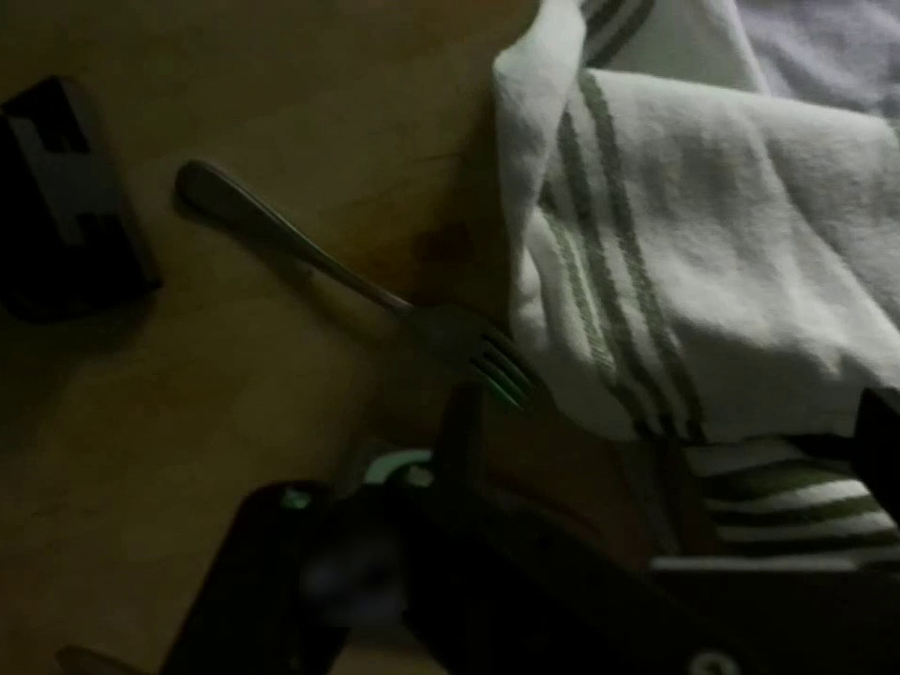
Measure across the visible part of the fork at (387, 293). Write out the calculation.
Physical size ≈ 18.8 cm
Edges: (182, 167), (538, 387)
Size in the image = √((538 - 182)² + (387 - 167)²) = 418 px
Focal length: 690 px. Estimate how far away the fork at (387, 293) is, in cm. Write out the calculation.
Depth = focal length × physical size / size in the image = 690 × 18.8 / 418 = 31.0 cm
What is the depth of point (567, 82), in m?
0.197
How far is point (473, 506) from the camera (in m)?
0.106
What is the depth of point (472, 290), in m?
0.298
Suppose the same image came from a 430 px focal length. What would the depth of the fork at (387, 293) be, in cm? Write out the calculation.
Depth = focal length × physical size / size in the image = 430 × 18.8 / 418 = 19.3 cm
